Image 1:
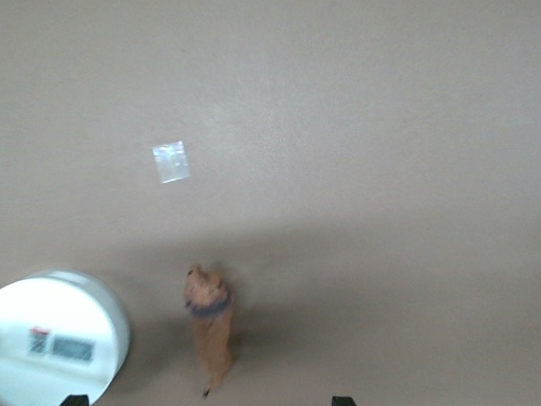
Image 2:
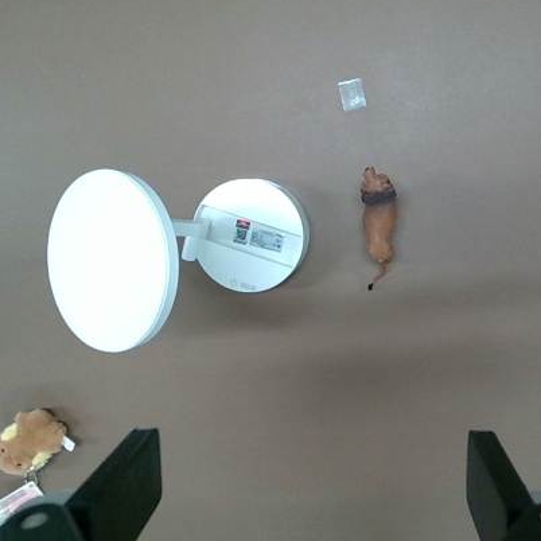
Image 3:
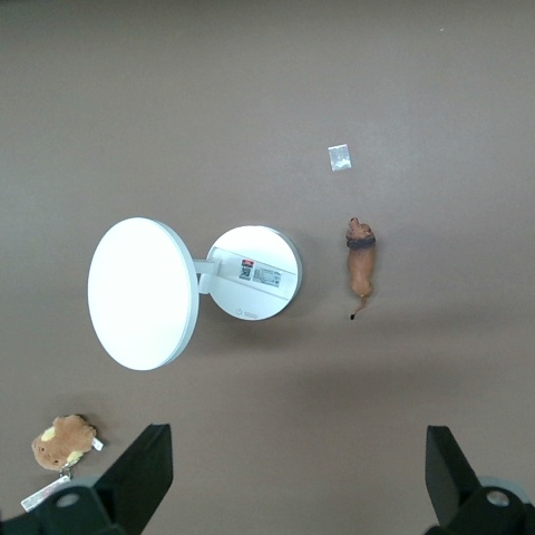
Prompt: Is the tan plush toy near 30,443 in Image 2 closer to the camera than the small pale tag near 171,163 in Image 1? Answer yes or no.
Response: no

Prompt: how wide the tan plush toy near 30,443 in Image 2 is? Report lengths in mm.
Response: 58 millimeters

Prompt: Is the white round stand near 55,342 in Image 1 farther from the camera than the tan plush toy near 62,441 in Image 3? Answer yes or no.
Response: no

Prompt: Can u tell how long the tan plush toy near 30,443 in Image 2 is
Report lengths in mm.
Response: 82 millimeters

